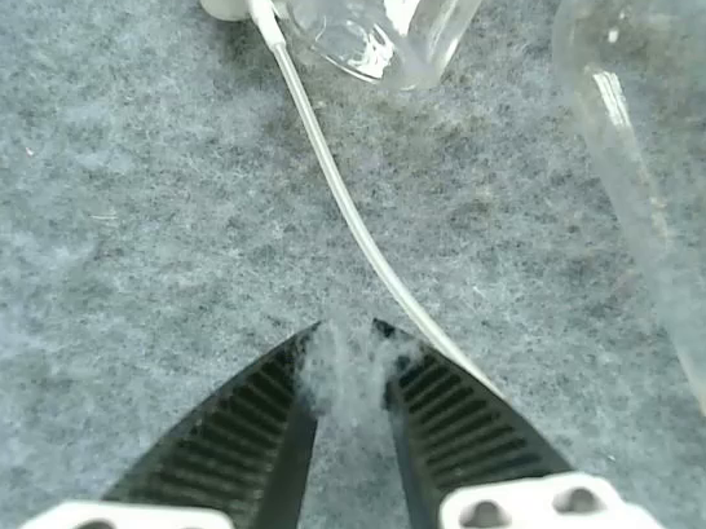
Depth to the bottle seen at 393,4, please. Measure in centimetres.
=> 14.3 centimetres
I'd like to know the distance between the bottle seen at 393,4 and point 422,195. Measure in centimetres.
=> 4.8 centimetres
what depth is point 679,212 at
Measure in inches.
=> 5.3 inches
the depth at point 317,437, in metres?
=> 0.136 metres
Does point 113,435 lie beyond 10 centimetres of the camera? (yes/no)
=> yes
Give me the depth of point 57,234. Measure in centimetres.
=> 14.5 centimetres
